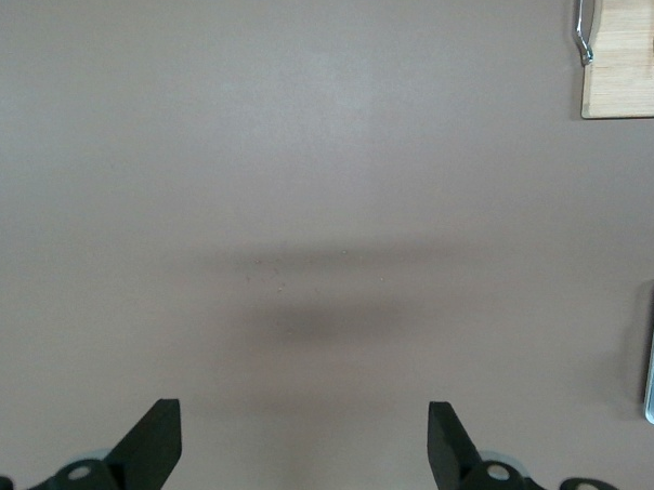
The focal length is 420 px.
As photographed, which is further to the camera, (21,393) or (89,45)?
(21,393)

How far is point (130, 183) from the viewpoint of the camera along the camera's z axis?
51.8cm

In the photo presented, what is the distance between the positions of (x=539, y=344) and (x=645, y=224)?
0.201m

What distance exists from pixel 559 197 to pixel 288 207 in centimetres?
33.7

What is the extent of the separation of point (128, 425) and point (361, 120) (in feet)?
1.702

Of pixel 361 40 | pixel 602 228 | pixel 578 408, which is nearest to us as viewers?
pixel 361 40

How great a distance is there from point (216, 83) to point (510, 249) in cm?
41.4

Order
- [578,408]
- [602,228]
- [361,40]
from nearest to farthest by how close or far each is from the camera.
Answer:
1. [361,40]
2. [602,228]
3. [578,408]

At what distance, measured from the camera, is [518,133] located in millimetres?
502

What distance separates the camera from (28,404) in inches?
22.72

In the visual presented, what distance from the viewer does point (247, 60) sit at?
1.605ft

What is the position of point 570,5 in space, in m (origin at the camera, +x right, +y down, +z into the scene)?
(0.277, -0.273, 0.475)

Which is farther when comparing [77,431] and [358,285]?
[77,431]

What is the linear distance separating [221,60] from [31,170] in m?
0.270

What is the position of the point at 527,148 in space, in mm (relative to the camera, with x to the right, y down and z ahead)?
(244, -117, 506)

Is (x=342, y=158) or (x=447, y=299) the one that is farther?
(x=447, y=299)

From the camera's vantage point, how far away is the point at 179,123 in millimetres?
504

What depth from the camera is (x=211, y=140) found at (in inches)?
19.96

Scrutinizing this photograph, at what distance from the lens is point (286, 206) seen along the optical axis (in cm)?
52.2

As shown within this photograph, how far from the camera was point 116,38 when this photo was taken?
0.486 meters

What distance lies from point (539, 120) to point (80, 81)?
0.546 metres

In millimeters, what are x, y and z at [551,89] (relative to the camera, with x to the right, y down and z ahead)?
(266, -185, 492)

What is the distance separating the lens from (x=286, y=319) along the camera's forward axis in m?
0.550
